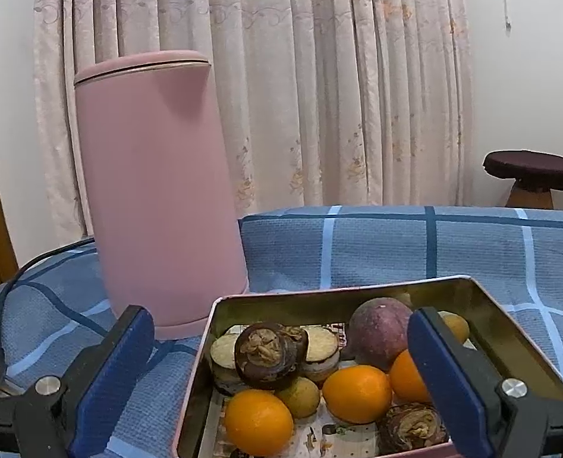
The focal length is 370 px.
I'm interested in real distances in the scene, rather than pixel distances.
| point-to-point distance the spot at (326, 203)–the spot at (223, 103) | 61.4 centimetres |
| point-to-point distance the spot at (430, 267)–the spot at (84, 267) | 37.0 centimetres |
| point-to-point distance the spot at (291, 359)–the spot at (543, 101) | 257.9 centimetres |
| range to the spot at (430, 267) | 33.0 centimetres |
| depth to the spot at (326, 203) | 145.9 centimetres |
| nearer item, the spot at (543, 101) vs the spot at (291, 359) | the spot at (291, 359) |
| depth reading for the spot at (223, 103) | 103.9 centimetres |
